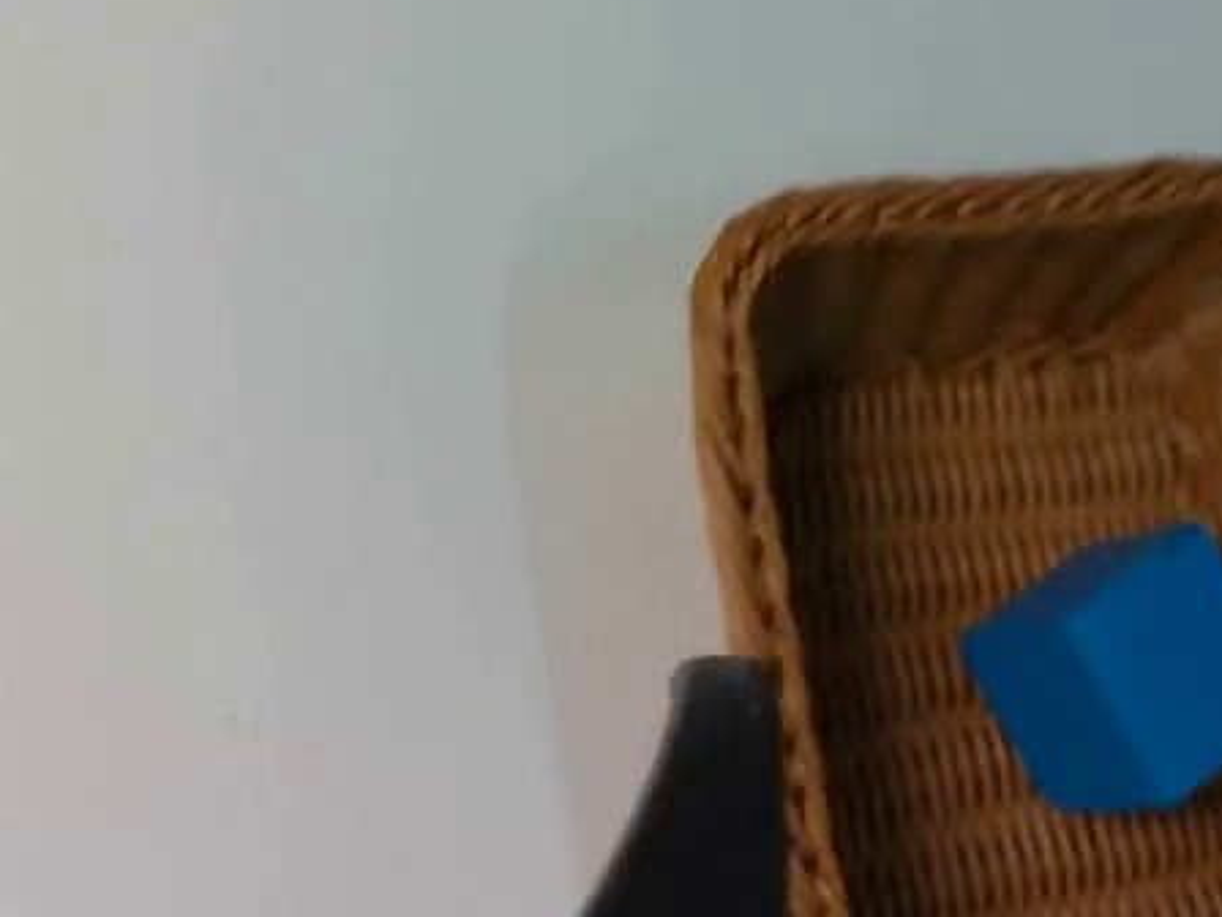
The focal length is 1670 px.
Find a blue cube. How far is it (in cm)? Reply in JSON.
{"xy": [1127, 667], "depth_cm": 39.8}
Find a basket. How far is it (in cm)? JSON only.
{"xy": [726, 317], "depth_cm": 38.6}
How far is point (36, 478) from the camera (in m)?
0.391
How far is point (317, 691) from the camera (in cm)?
39.9
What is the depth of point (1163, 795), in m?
0.392
